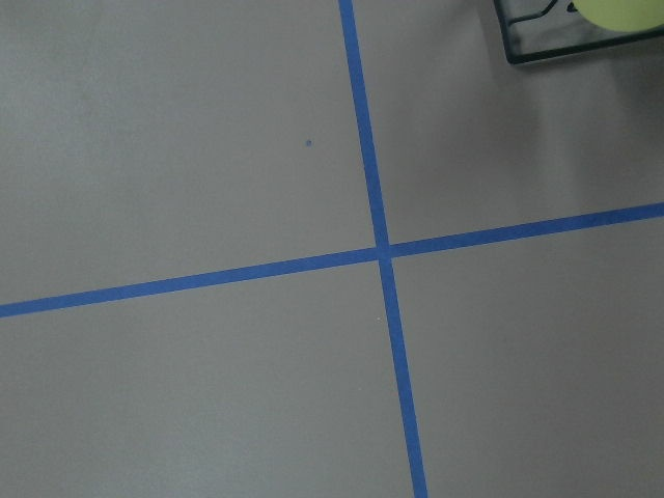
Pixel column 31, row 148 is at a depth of 0.392 m.
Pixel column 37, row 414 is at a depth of 0.392 m.
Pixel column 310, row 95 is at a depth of 0.370 m.
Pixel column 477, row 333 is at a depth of 0.360 m.
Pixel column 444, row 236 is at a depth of 0.362 m.
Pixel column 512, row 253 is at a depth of 0.357 m.
